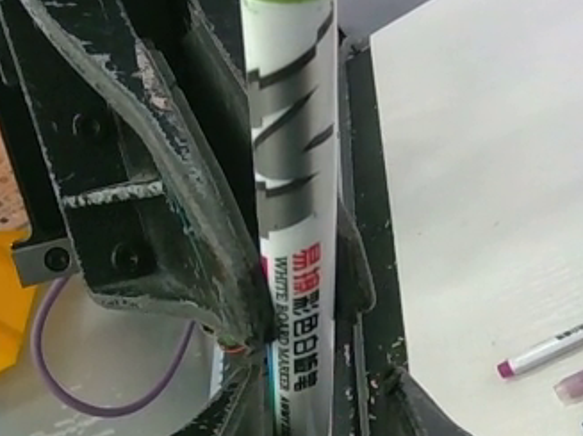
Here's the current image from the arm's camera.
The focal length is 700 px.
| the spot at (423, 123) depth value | 22.9 in |
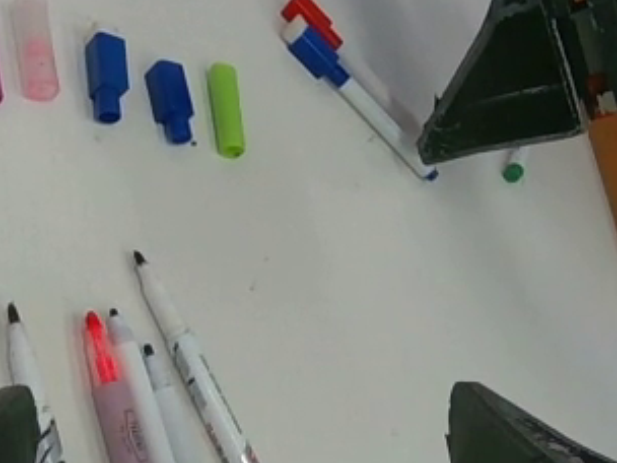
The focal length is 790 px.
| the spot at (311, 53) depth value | 15.9 in |
